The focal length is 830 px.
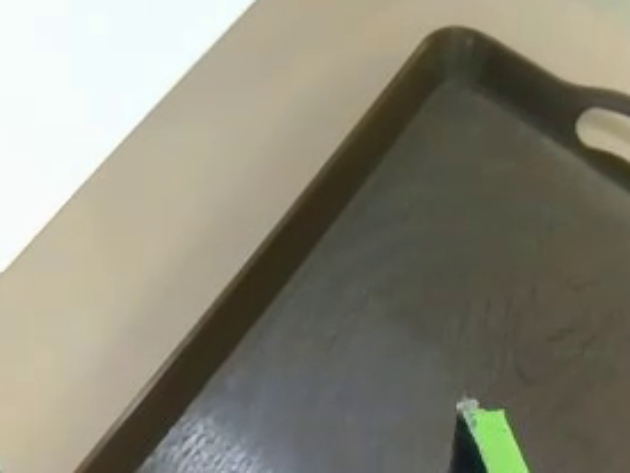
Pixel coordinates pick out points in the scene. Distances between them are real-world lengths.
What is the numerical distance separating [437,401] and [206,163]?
0.188 meters

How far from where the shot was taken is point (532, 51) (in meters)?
0.507

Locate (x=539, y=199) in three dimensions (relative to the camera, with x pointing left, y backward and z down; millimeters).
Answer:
(-130, -465, -20)

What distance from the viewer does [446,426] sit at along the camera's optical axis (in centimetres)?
41.9

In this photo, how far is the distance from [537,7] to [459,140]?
12.0 centimetres

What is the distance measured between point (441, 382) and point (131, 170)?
214 mm

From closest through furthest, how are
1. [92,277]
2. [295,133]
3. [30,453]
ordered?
1. [30,453]
2. [92,277]
3. [295,133]

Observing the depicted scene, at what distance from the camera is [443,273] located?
44.9 centimetres

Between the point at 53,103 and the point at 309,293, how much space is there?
0.198 meters

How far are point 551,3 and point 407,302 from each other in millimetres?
231

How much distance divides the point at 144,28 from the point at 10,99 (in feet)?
0.319

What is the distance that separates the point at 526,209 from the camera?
46.2 cm

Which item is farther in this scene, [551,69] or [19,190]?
[551,69]

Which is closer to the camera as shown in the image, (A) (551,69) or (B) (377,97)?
(B) (377,97)

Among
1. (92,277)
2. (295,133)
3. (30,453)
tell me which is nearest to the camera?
(30,453)

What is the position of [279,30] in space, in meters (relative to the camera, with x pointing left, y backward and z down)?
(0.021, -0.507, -0.129)

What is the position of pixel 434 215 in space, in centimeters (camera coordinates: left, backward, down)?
(-6.7, -46.0, -1.1)

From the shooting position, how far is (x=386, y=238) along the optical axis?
0.455m

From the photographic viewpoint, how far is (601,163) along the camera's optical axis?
47.3cm

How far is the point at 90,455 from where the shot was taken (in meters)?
0.391

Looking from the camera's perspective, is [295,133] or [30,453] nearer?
[30,453]

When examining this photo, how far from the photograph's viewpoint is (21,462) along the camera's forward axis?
413 millimetres

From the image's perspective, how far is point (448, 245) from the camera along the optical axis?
45.4cm
